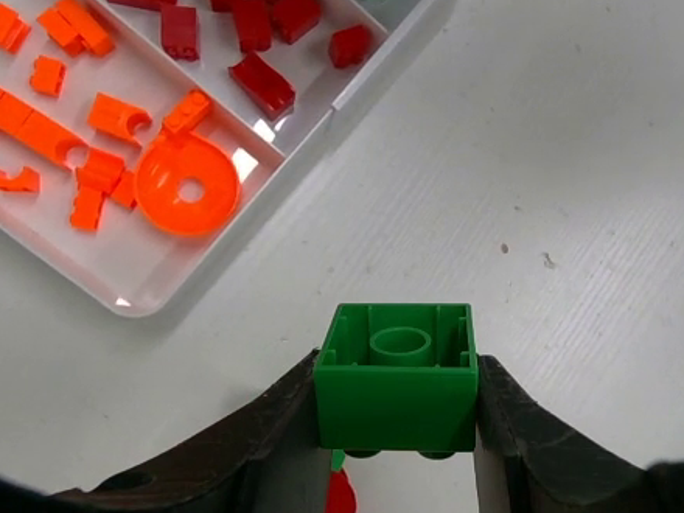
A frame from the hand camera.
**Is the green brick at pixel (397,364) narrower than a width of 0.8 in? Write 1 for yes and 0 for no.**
0

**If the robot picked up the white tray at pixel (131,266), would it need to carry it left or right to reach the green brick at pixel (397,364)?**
right

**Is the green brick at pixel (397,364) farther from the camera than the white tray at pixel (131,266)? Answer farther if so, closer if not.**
closer

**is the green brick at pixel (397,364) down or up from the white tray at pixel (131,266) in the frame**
down

